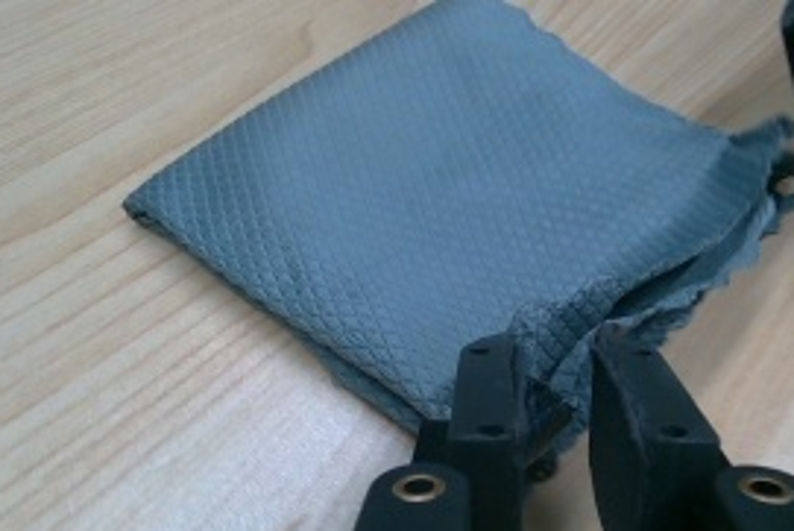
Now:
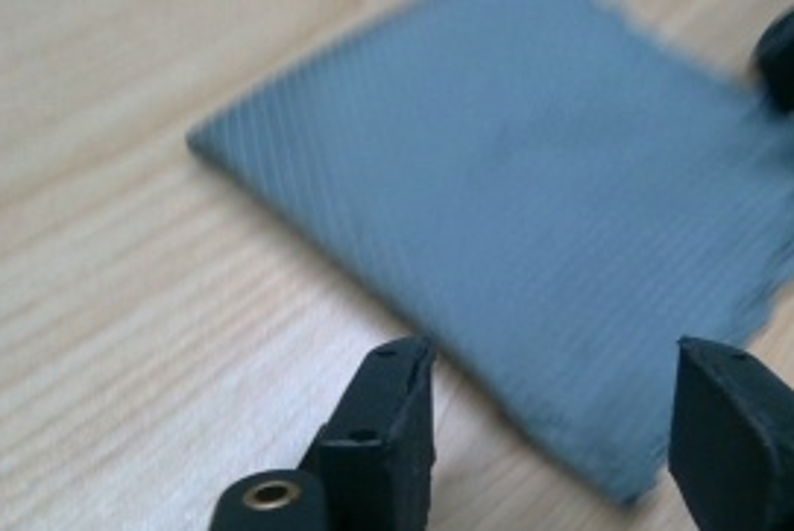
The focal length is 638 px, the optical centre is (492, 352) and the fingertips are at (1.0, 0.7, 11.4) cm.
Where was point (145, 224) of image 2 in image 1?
[81, 293]
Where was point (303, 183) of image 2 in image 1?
[240, 238]
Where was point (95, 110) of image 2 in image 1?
[34, 175]
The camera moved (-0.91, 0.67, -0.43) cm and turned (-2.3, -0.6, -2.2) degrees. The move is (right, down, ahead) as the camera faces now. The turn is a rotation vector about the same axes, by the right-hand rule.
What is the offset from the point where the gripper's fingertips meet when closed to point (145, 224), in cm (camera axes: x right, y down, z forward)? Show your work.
In image 1: (81, 293)
Lens distortion: small
Without the rotation = (81, 293) rotated by (2.3, 0.6, 2.2) degrees = (91, 252)
Shift in x = 91 - 145 = -54 px
Pixels from centre = 91 - 492 = -401 px
Depth = (focal length * move right - pixels from centre * move ahead) / shift = (638 * (-0.91) - (-401) * (-0.43)) / (-54) = (-580.58 - 172.43) / (-54) = -753.01 / (-54) = 13.9 cm
Right of the camera = (x - centre x) * depth / focal length = (145 - 492) * 13.9 / 638 = -7.6 cm
Down from the camera = (y - centre y) * depth / focal length = (224 - 352) * 13.9 / 638 = -2.8 cm
Offset = (right, down, depth) - fingertips = (-7.6, -2.8, 13.9) - (1.0, 0.7, 11.4) = (-8.6, -3.5, 2.5) cm
Would closing now pinch that exact spot? no
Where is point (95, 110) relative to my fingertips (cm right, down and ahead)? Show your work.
In image 1: (34, 175)
Lens distortion: small
Without the rotation = (34, 175) rotated by (2.3, 0.6, 2.2) degrees = (46, 131)
Shift in x = 46 - 95 = -49 px
Pixels from centre = 46 - 492 = -446 px
Depth = (focal length * move right - pixels from centre * move ahead) / shift = (638 * (-0.91) - (-446) * (-0.43)) / (-49) = (-580.58 - 191.78) / (-49) = -772.36 / (-49) = 15.8 cm
Right of the camera ≈ -10.0 cm
Down from the camera ≈ -6.1 cm
Offset = (right, down, depth) - fingertips = (-10.0, -6.1, 15.8) - (1.0, 0.7, 11.4) = (-11.0, -6.8, 4.4) cm
Would closing now pinch that exact spot? no
